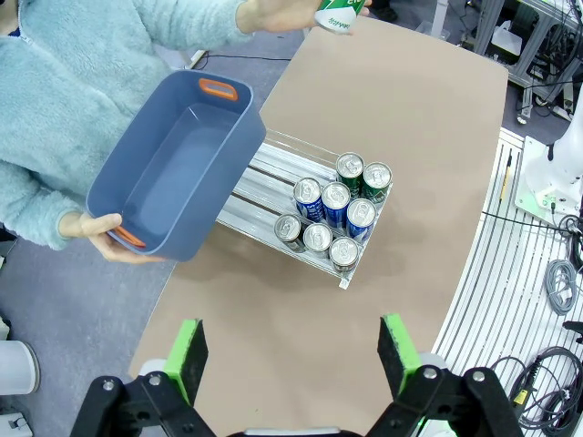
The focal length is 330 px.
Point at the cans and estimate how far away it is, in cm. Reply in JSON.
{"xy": [334, 214], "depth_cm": 59.4}
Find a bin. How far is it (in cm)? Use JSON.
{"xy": [174, 165], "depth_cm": 58.3}
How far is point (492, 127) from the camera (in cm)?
70.7
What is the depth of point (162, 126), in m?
0.583
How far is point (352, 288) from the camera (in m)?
0.665
